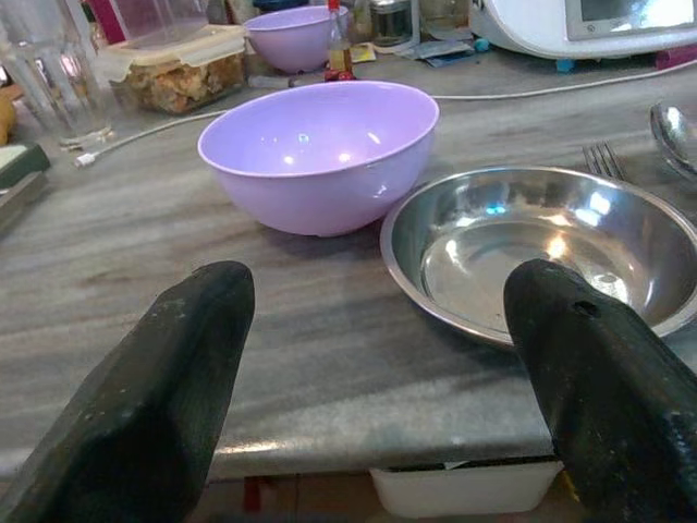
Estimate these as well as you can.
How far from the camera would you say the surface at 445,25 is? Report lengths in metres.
0.648 m

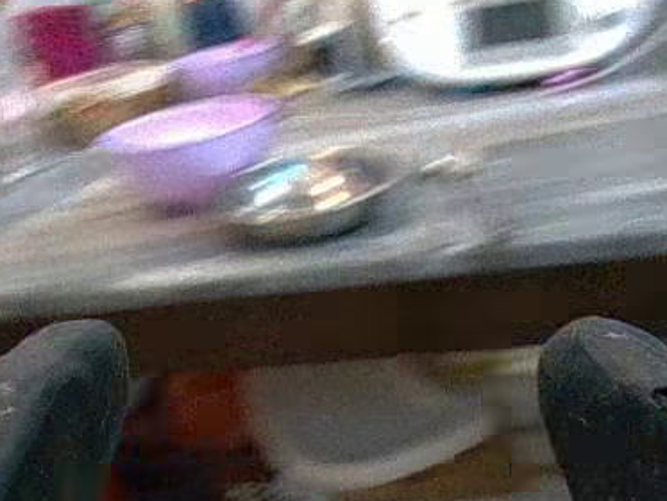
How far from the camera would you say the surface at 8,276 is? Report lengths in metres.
0.502 m

